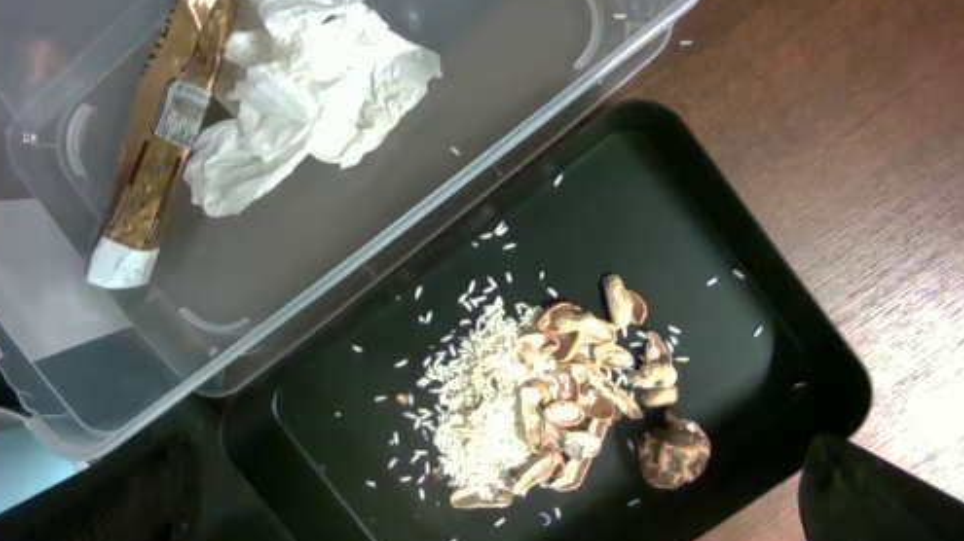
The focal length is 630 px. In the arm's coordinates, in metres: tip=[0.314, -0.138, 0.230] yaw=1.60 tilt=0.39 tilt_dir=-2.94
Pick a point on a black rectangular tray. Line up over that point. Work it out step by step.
Black rectangular tray: pixel (622, 205)
Where the gripper would land: (531, 281)
Gap right in the picture ≈ 0.045 m
Gap up in the picture ≈ 0.040 m
Picture right, in the arm's axes = (cos(yaw), sin(yaw)) = (cos(1.60), sin(1.60)) = (-0.029, 1.000)
Picture up, in the arm's axes = (-sin(yaw), cos(yaw)) = (-1.000, -0.029)
Move = gap right × picture right + gap up × picture up = 0.045 × (-0.029, 1.000) + 0.040 × (-1.000, -0.029) = (-0.041, 0.044) m
New position = tip + move = (0.314, -0.138) + (-0.041, 0.044) = (0.273, -0.094) m
Distance to move = √((-0.041)² + 0.044²) = 0.060 m
Already lined up (within 0.02 m)? 0.060 ≥ 0.02, so no
